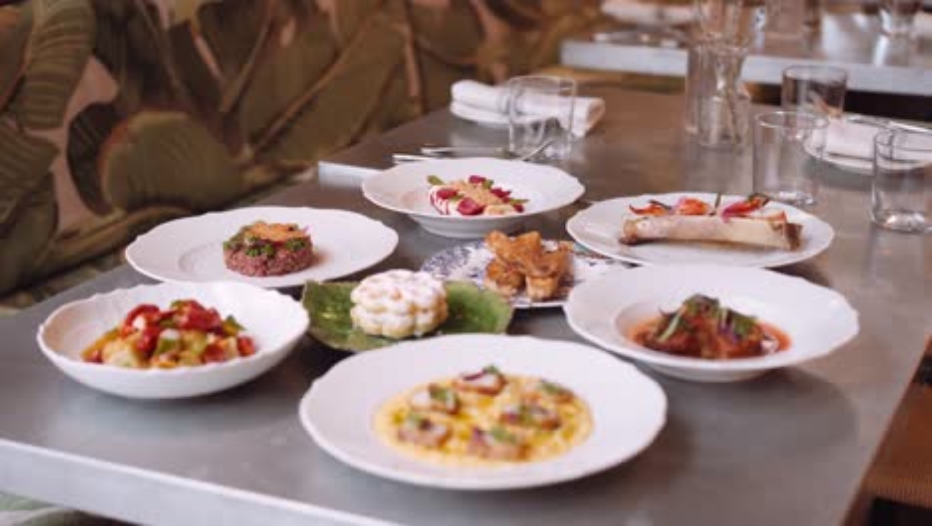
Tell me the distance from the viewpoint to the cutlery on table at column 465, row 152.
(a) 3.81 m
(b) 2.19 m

(b) 2.19 m

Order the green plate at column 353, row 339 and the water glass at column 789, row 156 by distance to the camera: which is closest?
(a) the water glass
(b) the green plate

(b) the green plate

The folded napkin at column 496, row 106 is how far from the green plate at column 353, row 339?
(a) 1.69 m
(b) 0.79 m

(b) 0.79 m

